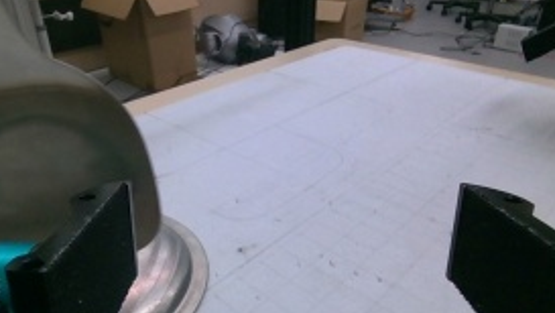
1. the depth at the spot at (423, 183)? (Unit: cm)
37.0 centimetres
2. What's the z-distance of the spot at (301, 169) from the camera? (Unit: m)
0.385 metres
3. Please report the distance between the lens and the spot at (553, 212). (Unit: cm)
33.8 centimetres
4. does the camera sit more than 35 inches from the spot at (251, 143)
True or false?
False
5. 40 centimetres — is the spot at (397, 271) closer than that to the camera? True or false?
True
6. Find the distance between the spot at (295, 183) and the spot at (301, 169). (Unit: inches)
1.0 inches
